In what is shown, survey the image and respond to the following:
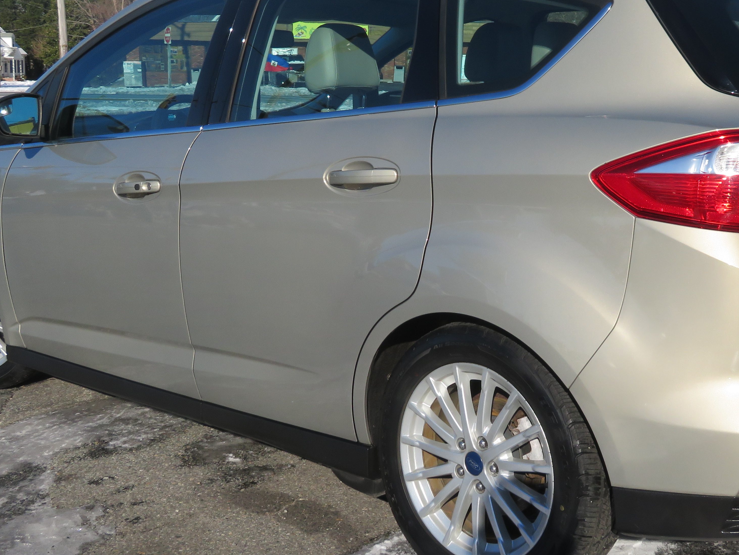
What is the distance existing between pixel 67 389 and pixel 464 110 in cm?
289

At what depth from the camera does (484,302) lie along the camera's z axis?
8.27 feet

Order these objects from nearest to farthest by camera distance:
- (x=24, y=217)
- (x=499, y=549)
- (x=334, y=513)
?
(x=499, y=549) < (x=334, y=513) < (x=24, y=217)

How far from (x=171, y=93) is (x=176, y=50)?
0.60 ft

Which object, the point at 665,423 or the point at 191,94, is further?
the point at 191,94

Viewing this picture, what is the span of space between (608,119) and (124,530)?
201 centimetres

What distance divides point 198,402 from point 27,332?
1.12m

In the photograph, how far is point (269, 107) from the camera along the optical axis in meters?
3.29

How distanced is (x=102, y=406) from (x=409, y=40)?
243 cm

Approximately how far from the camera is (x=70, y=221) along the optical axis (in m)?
3.87

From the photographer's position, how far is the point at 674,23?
2.41m

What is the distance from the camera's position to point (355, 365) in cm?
294

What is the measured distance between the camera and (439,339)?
2.69 metres

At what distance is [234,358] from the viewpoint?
10.9 ft

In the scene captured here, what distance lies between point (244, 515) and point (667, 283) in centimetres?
175

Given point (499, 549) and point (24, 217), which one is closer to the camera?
point (499, 549)

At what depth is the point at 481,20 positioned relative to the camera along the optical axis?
279 centimetres

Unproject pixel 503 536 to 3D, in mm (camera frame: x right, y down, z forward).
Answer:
(358, 682, 2704)

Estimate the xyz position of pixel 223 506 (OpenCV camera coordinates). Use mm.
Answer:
(-476, 752, 3472)

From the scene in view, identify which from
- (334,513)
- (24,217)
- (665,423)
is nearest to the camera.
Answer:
(665,423)

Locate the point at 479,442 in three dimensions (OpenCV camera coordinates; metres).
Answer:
(0.29, 0.44, 2.70)

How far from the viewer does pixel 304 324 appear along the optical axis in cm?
305
